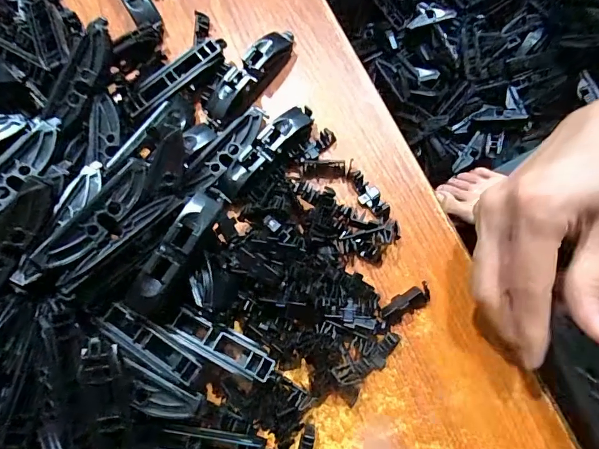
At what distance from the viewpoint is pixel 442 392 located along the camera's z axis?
0.224 meters

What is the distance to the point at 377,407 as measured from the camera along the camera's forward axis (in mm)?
226

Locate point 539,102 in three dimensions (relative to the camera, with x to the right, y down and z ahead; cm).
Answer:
(34.9, -17.9, 59.0)

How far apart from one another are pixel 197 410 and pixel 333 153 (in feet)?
0.555

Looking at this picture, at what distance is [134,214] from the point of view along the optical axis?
228mm

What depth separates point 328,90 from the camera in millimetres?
274

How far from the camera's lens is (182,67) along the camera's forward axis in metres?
0.273

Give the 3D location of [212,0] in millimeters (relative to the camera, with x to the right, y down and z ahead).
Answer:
(-65, -167, 301)

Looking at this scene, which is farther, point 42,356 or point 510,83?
point 510,83

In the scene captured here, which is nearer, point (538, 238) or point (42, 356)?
point (538, 238)

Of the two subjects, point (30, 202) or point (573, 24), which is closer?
point (30, 202)

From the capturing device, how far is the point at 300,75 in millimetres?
279

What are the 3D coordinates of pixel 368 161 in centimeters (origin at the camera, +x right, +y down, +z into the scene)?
(4.4, -4.0, 25.8)

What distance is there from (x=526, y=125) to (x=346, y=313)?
506mm

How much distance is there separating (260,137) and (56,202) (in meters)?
0.123

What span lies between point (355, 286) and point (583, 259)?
4.33 inches

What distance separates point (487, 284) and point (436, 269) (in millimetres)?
41

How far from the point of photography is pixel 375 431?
0.731ft

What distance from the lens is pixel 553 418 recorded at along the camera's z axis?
214mm

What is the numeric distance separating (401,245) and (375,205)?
29 mm

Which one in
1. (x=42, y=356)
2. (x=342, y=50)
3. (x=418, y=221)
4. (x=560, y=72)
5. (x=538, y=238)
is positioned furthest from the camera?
(x=560, y=72)

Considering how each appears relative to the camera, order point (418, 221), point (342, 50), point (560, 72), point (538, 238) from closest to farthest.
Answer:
point (538, 238) → point (418, 221) → point (342, 50) → point (560, 72)

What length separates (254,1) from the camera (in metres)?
0.295
